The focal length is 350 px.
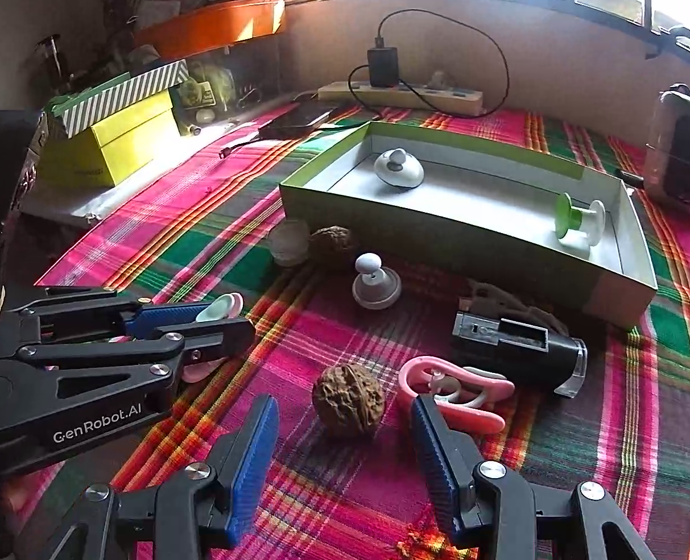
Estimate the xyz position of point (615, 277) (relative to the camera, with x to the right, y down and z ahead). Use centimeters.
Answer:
(14.1, -0.6, 14.2)

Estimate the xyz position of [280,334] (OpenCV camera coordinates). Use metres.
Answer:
(-0.034, 0.028, 0.179)

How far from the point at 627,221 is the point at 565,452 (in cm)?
18.4

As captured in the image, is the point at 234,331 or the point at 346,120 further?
the point at 346,120

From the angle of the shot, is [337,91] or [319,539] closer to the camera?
[319,539]

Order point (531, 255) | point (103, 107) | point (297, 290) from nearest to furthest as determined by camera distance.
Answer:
1. point (531, 255)
2. point (297, 290)
3. point (103, 107)

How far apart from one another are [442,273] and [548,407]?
3.85 inches

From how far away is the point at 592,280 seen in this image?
0.15 metres

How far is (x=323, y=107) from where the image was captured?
0.46 meters

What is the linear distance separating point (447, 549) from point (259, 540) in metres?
0.07

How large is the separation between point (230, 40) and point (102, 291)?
0.49 metres

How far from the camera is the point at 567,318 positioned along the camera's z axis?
0.17m

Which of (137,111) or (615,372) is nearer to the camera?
(615,372)

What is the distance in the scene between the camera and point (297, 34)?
0.57 meters

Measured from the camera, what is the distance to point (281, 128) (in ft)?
1.31

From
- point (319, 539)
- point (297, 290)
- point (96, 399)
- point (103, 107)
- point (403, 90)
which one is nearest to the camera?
point (96, 399)

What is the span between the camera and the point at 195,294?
211 millimetres

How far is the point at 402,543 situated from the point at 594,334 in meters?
0.15

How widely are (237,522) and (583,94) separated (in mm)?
655

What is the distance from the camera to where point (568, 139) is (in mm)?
385

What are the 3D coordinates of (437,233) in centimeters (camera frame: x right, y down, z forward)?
(5.1, -2.6, 18.8)

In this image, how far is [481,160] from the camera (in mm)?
284

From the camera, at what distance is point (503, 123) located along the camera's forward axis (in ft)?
1.38
